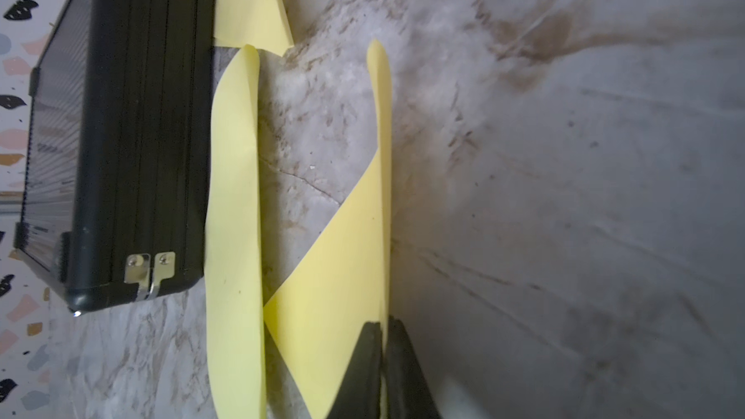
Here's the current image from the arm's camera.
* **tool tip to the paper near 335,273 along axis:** 1 in.
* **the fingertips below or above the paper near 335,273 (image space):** Below.
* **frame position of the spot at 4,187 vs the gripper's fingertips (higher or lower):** Higher.
